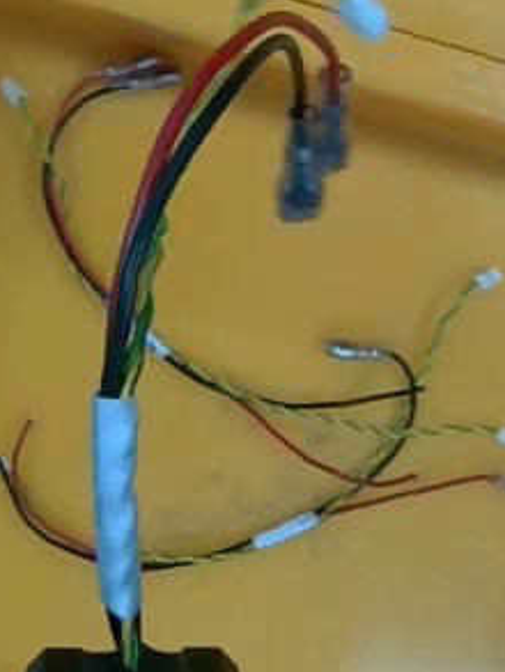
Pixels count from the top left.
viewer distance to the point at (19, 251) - 29.0 centimetres
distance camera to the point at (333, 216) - 29.9 centimetres
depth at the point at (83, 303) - 29.8 centimetres
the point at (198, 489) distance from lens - 32.2 centimetres
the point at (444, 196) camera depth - 30.2 centimetres
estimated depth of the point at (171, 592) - 33.2 centimetres
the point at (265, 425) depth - 31.5 centimetres
